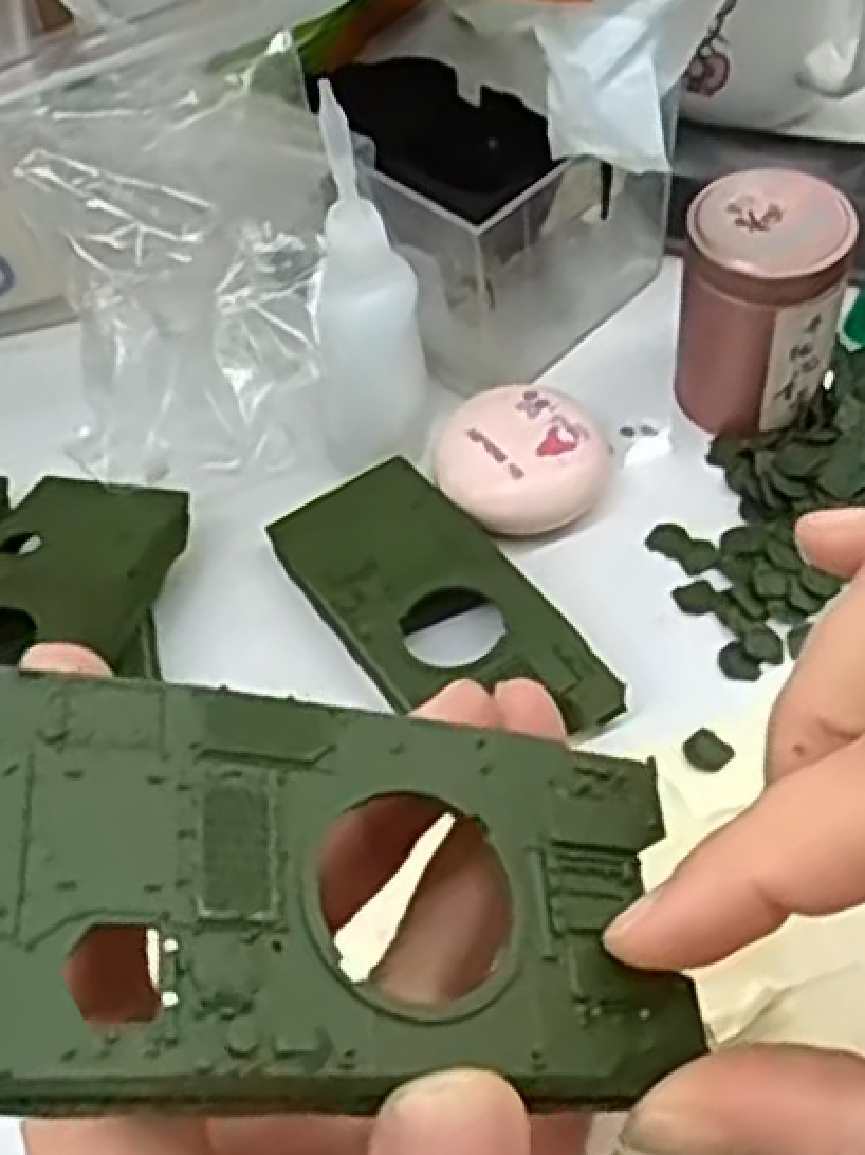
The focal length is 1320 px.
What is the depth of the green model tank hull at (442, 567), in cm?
34.3
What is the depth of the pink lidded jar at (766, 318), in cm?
37.3
